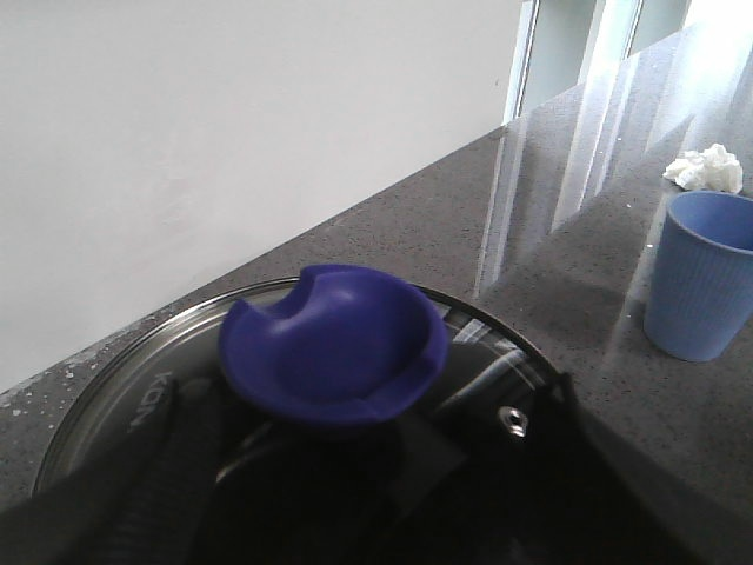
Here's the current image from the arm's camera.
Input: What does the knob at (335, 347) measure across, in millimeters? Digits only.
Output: 63
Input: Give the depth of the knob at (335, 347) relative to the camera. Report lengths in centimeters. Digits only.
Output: 17.1
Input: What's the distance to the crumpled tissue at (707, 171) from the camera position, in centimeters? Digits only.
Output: 62.1
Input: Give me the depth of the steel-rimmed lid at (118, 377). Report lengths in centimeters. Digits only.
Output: 21.6
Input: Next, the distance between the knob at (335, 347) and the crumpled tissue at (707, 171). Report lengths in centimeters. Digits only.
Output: 59.1
